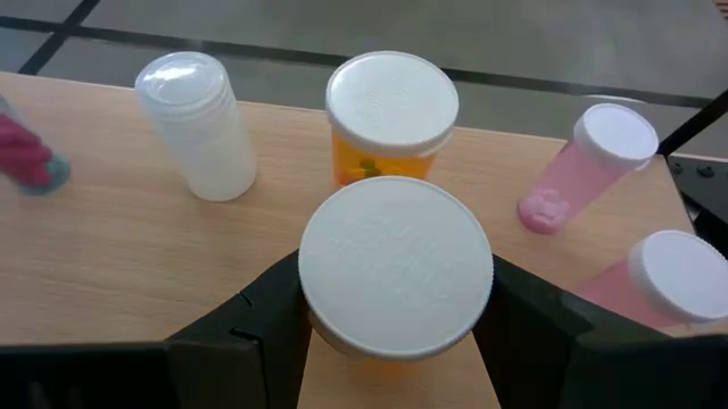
The white bottle at (x=183, y=89) needs to end up where the white cap at (x=395, y=256) is; how far left/right, up/down and forward/back should it go by the camera's axes?
a: 7.0cm left, 5.2cm down and 4.1cm back
b: 7.0cm right, 5.2cm up and 4.1cm back
c: 7.0cm left, 5.2cm up and 4.1cm back
d: 7.0cm right, 5.2cm down and 4.1cm back
-> d
In the image, to move the pink bottle at (x=610, y=149) to the white cap at (x=395, y=256), is the direction down or up?
a: up
b: down
-> b
In terms of the image's left and right, which way does the white bottle at (x=183, y=89) go to reach the pink bottle at (x=610, y=149)?
a: right
b: left
-> a
From what you can see, is the white bottle at (x=183, y=89) too wide to fit between fingers opened to 1.7cm?
a: Yes
b: No
-> a
Is the white cap at (x=395, y=256) wider than 2.2cm in width?
a: No
b: Yes
-> b
